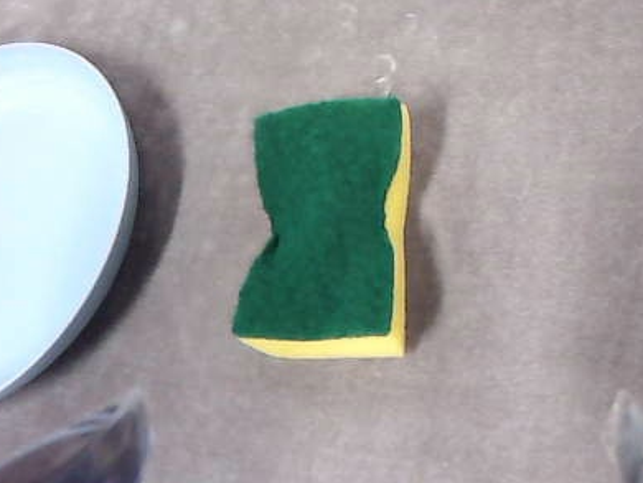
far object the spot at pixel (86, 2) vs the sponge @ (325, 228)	spot at pixel (86, 2)
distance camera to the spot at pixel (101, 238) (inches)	14.5
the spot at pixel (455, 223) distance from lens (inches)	11.9
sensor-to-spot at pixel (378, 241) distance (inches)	11.2
